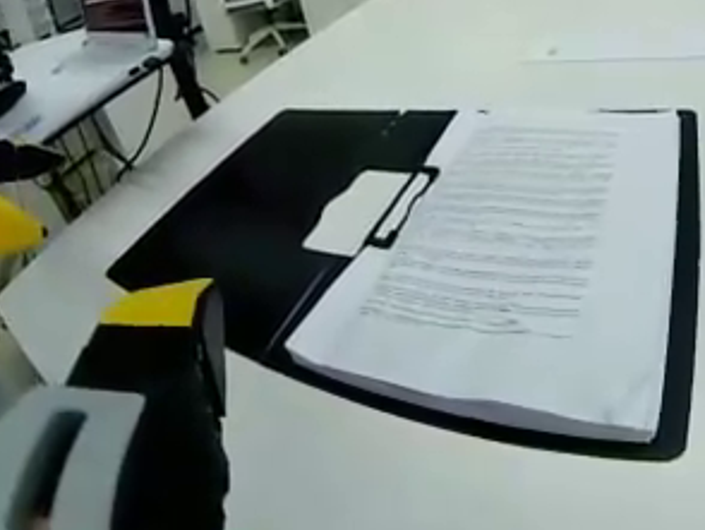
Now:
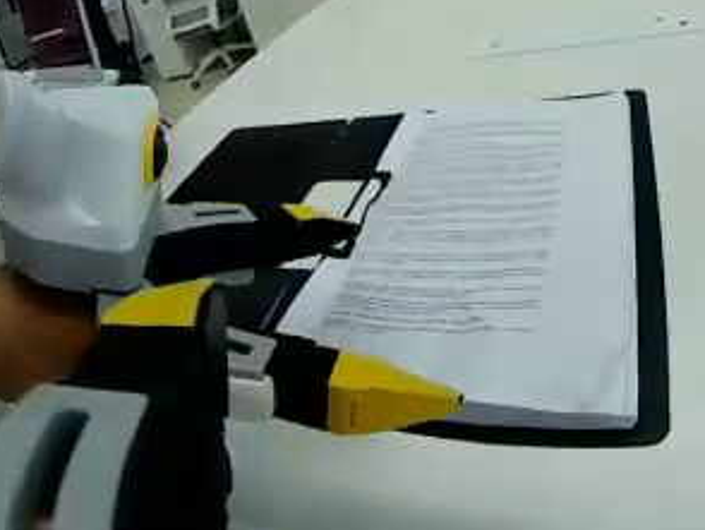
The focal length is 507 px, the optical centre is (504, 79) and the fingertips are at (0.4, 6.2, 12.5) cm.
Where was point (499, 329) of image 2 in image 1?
[535, 334]
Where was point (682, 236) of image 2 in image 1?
out of view
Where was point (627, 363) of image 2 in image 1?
[654, 378]
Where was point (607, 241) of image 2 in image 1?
[648, 256]
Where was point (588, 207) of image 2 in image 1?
[632, 221]
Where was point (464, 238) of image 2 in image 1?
[507, 241]
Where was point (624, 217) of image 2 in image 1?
[666, 234]
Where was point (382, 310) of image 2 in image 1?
[418, 304]
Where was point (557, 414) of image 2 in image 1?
[582, 422]
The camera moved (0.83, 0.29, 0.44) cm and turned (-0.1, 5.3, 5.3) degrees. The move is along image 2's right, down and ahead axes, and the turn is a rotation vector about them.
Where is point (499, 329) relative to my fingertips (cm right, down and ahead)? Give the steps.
Same point in image 1: (535, 334)
Lens distortion: too large to triangulate
Depth by eye: about 24.7 cm
Right of the camera: about -0.2 cm
Down from the camera: about 13.3 cm
From the fingertips = (right, down, depth) - fingertips = (-0.2, 13.3, 24.7) - (0.4, 6.2, 12.5) = (-0.6, 7.1, 12.2) cm
Would closing now pinch that exact spot? no
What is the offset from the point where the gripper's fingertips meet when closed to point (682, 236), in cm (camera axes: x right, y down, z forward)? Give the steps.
Same point in image 1: out of view, so can't triangulate
Depth by eye: about 29.0 cm
Right of the camera: about 11.0 cm
Down from the camera: about 9.7 cm
From the fingertips = (right, down, depth) - fingertips = (11.0, 9.7, 29.0) - (0.4, 6.2, 12.5) = (10.6, 3.5, 16.5) cm
Would closing now pinch that exact spot? no
